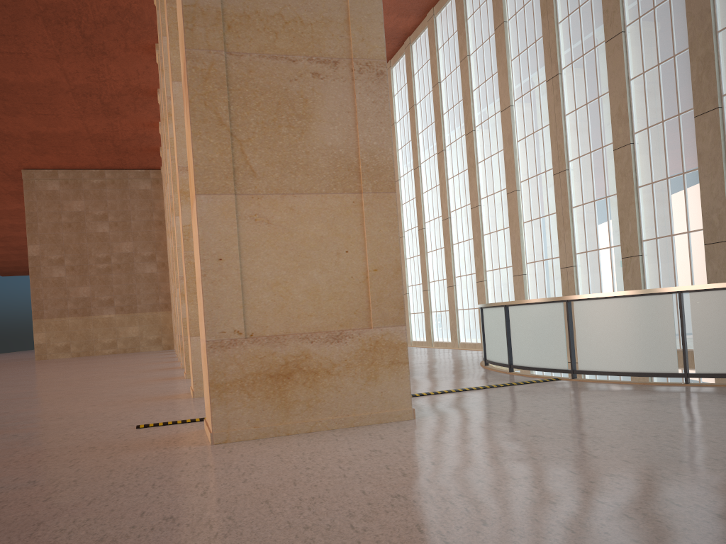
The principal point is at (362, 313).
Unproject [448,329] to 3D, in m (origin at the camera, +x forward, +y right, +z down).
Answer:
(33.43, 4.55, 0.89)

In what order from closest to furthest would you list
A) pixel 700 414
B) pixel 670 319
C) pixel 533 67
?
1. pixel 700 414
2. pixel 670 319
3. pixel 533 67

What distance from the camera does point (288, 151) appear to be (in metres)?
9.27

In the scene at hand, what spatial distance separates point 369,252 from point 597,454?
4495 millimetres

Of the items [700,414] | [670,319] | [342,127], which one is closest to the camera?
[700,414]

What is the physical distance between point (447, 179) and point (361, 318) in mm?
24124

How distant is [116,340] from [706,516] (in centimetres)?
5997

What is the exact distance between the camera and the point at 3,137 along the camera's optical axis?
47.7 meters

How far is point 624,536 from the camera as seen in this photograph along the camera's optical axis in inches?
168

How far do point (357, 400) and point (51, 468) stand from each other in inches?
165

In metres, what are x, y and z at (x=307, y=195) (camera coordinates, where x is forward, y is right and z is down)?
(9.33, -0.83, -1.75)

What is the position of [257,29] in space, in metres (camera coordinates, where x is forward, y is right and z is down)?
(9.19, -1.55, -4.16)

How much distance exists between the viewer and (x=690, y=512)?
464 cm

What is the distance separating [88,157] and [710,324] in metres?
54.6

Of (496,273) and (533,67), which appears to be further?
(496,273)

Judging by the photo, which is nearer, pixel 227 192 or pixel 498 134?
pixel 227 192

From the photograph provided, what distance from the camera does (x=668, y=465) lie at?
5989 mm

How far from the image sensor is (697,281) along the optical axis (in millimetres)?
17584

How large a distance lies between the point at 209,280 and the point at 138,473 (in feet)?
9.30

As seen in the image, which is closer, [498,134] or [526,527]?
[526,527]

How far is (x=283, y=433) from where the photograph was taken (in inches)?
357

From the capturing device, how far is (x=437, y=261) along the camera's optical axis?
34.1 meters

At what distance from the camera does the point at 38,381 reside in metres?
25.9
